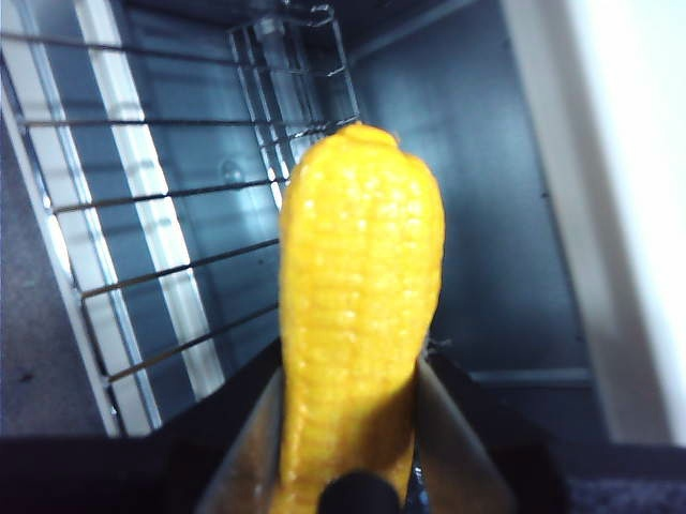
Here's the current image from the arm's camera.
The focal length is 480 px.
Input: What's the camera depth reading for the corn located at (359, 312), in centimeters? Reply in plain English.
Output: Estimated at 10.1 cm.
Input: depth check: the spot at pixel (318, 85) vs the spot at pixel (60, 141), which is farther
Reply in plain English.
Output: The more distant is the spot at pixel (318, 85).
Input: Checking: how far is the spot at pixel (541, 38) from my camera right now, in centimeters? Reply in plain English.
Output: 11.1 cm, roughly.
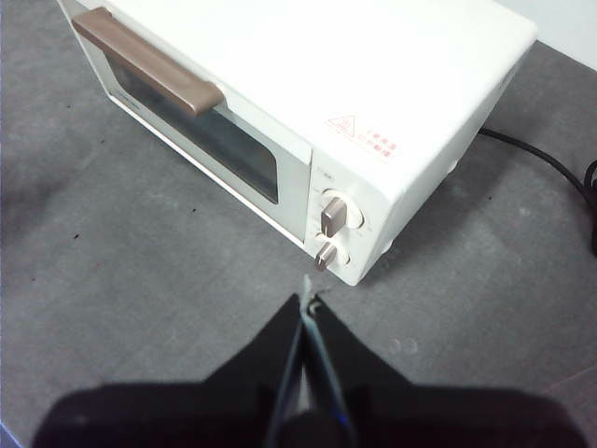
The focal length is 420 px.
Input: What's the camera depth reading for the handle located at (145, 61), in centimeters? Reply in plain English.
Output: Estimated at 30.0 cm.
Input: depth check: the spot at pixel (163, 326) vs the spot at pixel (468, 207), which is farther
Reply in plain English.
Output: The more distant is the spot at pixel (468, 207).
Input: Checking: how far is the spot at pixel (69, 336) from my camera right now, in centimeters? Reply in plain English.
Output: 39.7 cm, roughly.
